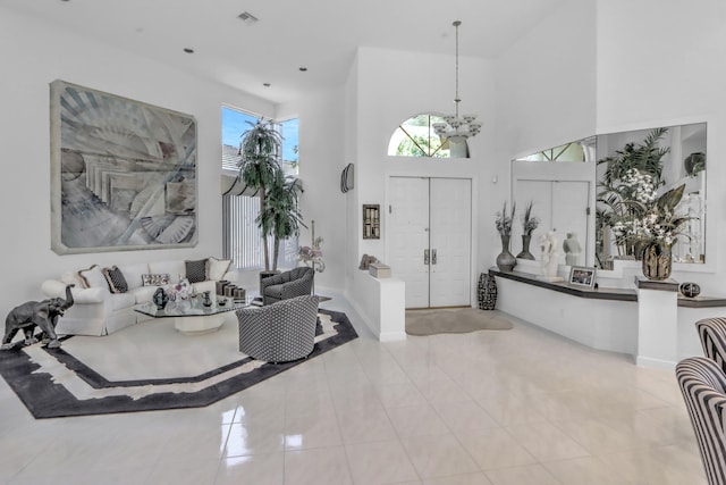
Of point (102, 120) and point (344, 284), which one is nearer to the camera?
point (102, 120)

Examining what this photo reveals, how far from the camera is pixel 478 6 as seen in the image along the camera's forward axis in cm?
516

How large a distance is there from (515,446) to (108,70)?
760 centimetres

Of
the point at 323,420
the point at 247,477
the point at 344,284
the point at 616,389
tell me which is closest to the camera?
the point at 247,477

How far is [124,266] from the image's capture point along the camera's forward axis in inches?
246

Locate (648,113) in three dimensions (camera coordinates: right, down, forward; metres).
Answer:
(3.36, -1.52, 4.48)

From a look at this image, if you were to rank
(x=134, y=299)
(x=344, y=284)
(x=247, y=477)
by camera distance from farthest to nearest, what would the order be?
(x=344, y=284)
(x=134, y=299)
(x=247, y=477)

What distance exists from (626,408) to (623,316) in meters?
1.77

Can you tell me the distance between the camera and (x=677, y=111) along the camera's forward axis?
4.30m

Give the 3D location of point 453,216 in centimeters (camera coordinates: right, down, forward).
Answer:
(161, -47, 679)

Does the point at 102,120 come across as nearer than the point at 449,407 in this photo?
No

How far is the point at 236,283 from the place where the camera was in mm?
7871

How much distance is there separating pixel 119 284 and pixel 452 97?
627cm

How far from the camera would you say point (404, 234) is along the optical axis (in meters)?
6.61

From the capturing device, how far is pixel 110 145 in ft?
20.5

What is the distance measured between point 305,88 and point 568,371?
7.14 metres

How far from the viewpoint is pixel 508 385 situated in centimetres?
364

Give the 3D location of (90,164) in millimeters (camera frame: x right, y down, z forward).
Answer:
(-4276, -1227, 5969)

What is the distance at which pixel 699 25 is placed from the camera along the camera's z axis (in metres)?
4.12

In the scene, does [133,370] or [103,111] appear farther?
[103,111]

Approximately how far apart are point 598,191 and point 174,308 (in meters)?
5.73

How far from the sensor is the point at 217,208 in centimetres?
796

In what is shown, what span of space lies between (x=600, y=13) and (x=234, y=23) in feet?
16.2
